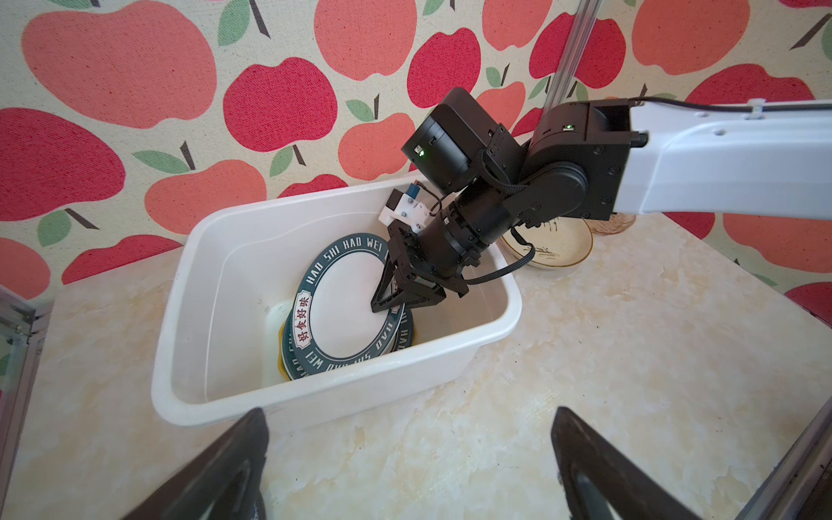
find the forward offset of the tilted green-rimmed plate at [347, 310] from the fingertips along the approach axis 10.2 in.
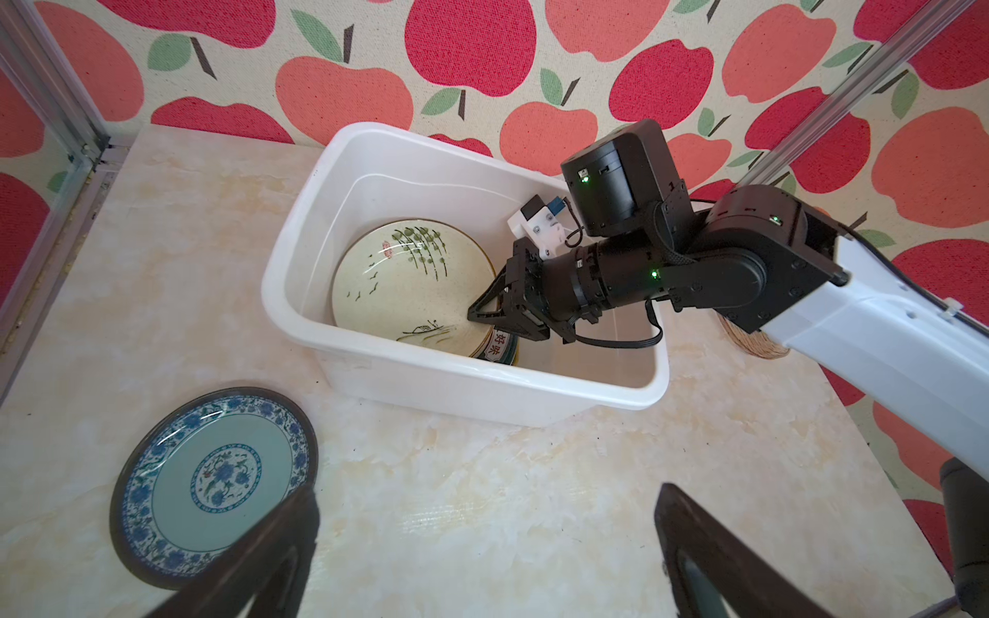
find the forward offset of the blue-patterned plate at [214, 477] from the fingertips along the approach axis 6.2 in.
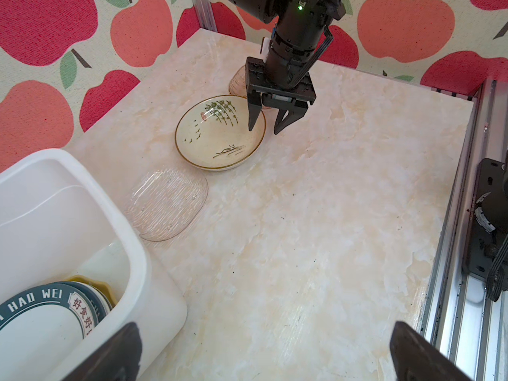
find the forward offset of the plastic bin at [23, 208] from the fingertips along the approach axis 8.0 in.
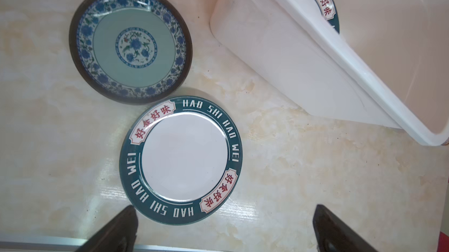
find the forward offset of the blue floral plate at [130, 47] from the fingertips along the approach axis 8.2 in.
